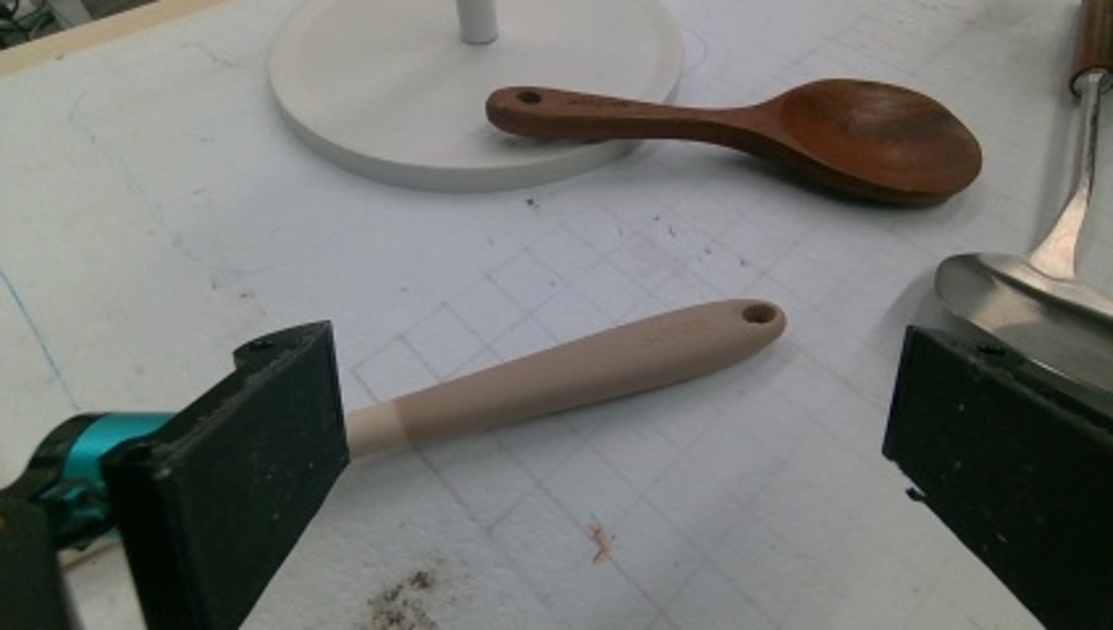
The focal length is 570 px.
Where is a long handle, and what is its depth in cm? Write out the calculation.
Position in the image: (673, 347)
Edges: (556, 346), (573, 405)
Span in the image = sqrt((573 - 556)^2 + (405 - 346)^2) = 61 px
Physical span: about 1.9 cm
Depth = focal length * physical span / span in the image = 570 * 1.9 / 61 = 17.8 cm
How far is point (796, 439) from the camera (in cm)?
18.0
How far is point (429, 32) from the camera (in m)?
0.293
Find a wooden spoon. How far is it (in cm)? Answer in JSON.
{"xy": [864, 137], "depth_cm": 25.3}
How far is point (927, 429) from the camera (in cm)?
8.9
